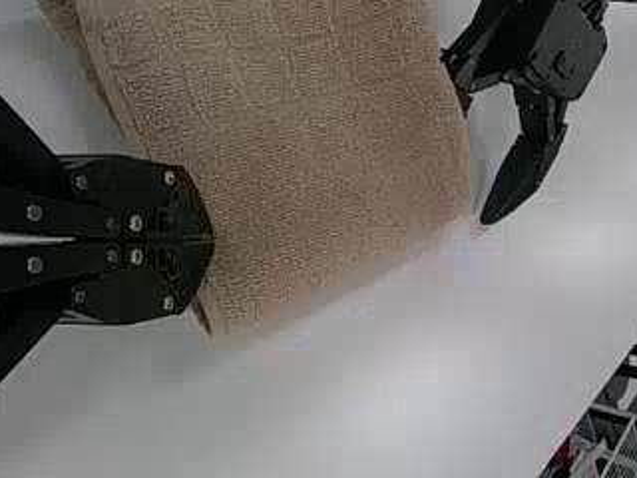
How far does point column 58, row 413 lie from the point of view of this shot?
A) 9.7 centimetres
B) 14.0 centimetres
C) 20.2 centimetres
C
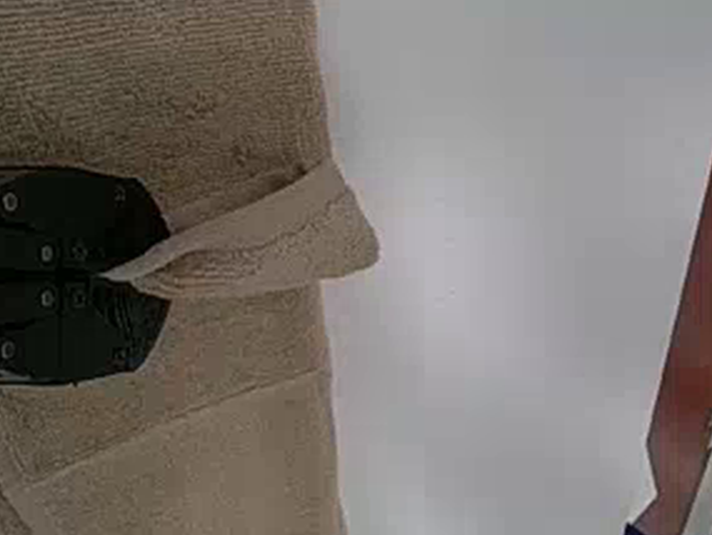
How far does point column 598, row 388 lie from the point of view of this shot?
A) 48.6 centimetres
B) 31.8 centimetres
A
